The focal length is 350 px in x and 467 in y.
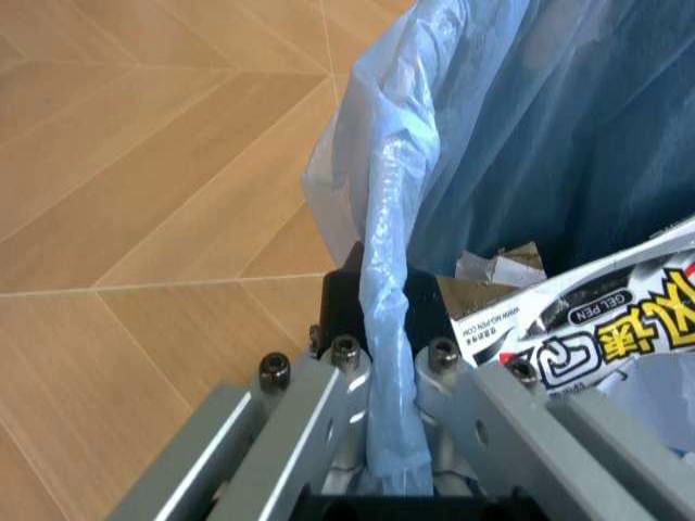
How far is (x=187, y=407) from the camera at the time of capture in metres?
0.453

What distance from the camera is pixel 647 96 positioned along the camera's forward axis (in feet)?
0.565

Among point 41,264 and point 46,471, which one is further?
point 41,264

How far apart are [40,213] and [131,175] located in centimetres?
13.2

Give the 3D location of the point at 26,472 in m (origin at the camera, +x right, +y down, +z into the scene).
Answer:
(-0.358, 0.177, 0.395)

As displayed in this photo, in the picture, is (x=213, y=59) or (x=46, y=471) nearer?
(x=46, y=471)

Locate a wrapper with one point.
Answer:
(607, 315)

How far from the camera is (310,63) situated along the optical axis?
2.648ft

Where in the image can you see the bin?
[565,153]

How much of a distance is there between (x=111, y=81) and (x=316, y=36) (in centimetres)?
45.1

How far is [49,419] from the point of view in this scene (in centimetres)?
42.1

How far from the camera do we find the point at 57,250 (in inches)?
20.32

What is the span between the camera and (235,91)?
72.5 cm

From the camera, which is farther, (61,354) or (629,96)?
(61,354)

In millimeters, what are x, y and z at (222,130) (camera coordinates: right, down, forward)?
(-234, -189, 671)

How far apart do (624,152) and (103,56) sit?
0.870 metres

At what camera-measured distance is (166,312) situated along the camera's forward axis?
0.501 m

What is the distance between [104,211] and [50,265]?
93mm

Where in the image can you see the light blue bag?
[386,326]

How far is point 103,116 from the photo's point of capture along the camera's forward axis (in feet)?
2.105
